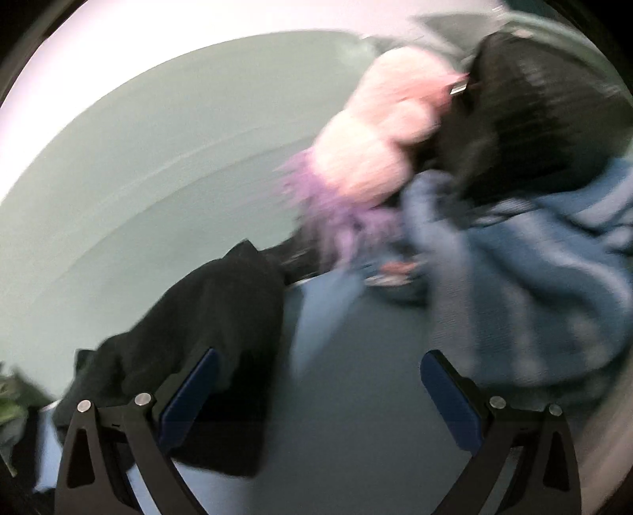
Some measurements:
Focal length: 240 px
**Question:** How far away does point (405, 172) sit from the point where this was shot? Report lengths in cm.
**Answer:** 20.5 centimeters, roughly.

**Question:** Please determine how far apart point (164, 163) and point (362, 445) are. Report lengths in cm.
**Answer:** Approximately 33.3 centimeters.

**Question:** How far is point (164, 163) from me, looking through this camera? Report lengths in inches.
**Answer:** That's 9.0 inches.

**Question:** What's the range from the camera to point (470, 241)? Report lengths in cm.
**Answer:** It's 15.1 centimeters away.

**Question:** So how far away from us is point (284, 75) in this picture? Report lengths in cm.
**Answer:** Depth: 24.7 centimeters.

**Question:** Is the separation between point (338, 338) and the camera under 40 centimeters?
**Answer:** yep

